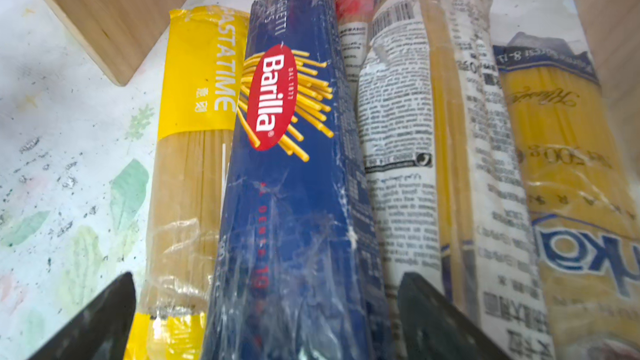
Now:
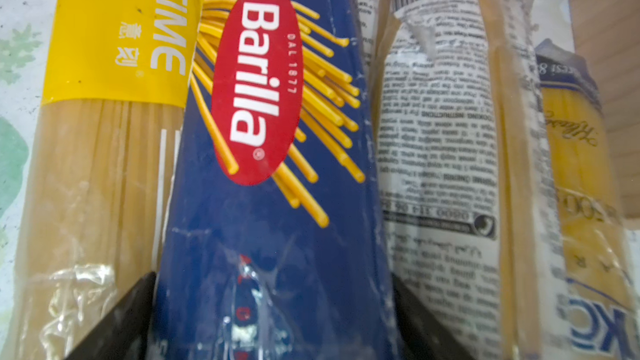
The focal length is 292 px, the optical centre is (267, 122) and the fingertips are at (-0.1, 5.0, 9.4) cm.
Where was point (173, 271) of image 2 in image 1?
[228, 204]
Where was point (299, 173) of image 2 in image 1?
[293, 138]
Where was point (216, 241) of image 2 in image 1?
[248, 180]
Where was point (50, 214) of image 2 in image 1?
[164, 195]
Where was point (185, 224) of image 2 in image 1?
[234, 179]
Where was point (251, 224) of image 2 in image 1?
[266, 167]
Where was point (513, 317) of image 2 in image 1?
[449, 216]
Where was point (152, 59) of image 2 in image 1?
[215, 105]
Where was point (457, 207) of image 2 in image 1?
[405, 152]
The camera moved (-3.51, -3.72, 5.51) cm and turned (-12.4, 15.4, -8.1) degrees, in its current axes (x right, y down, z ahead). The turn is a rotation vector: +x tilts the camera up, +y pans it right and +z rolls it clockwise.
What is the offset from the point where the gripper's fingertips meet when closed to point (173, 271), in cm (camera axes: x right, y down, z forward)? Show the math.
In image 1: (228, 204)
Lens distortion: small
Corrected for the turn = (228, 204) rotated by (12.4, -15.4, 8.1) degrees = (138, 130)
Parallax in y = 130 − 271 = -141 px
Pixels from centre = 130 − 122 = 8 px
Depth = (focal length × move down − pixels from centre × move ahead) / parallax = (292 × (-3.72) − 8 × 5.51) / (-141) = (-1086.24 − 44.08) / (-141) = -1130.32 / (-141) = 8.0 cm
Right of the camera ≈ -2.6 cm
Down from the camera ≈ 3.8 cm
Offset = (right, down, depth) − fingertips = (-2.6, 3.8, 8.0) − (-0.1, 5.0, 9.4) = (-2.5, -1.2, -1.4) cm
Between the fingers? maybe
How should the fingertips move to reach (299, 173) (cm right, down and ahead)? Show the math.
In image 1: (293, 138)
Lens distortion: small
Corrected for the turn = (293, 138) rotated by (12.4, -15.4, 8.1) degrees = (216, 72)
Parallax in y = 72 − 173 = -101 px
Pixels from centre = 72 − 122 = -50 px
Depth = (focal length × move down − pixels from centre × move ahead) / parallax = (292 × (-3.72) − (-50) × 5.51) / (-101) = (-1086.24 − (-275.5)) / (-101) = -810.74 / (-101) = 8.0 cm
Right of the camera = (x − centre x) × depth / focal length = (299 − 267) × 8.0 / 292 = 0.9 cm
Down from the camera = (y − centre y) × depth / focal length = (173 − 122) × 8.0 / 292 = 1.4 cm
Offset = (right, down, depth) − fingertips = (0.9, 1.4, 8.0) − (-0.1, 5.0, 9.4) = (1.0, -3.6, -1.4) cm
Between the fingers? no
